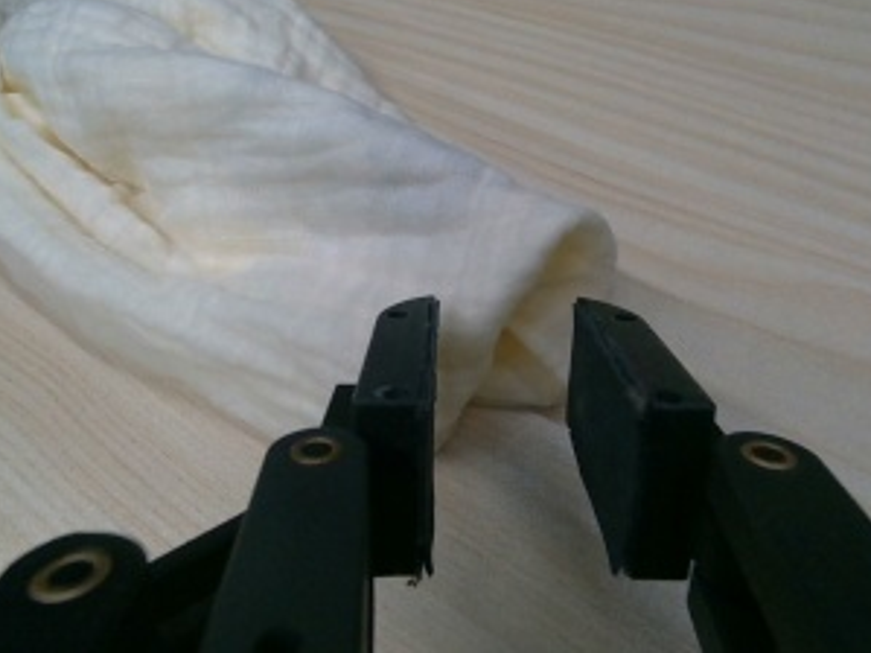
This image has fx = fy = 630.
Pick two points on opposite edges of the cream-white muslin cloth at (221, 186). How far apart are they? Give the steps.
Actual size ≈ 10.1 cm
Opposite edges: (103, 352), (328, 39)
Size in pixels = √((328 - 103)² + (352 - 39)²) = 385 px
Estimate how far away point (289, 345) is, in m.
0.112
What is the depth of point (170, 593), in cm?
6.0
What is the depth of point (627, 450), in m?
0.075
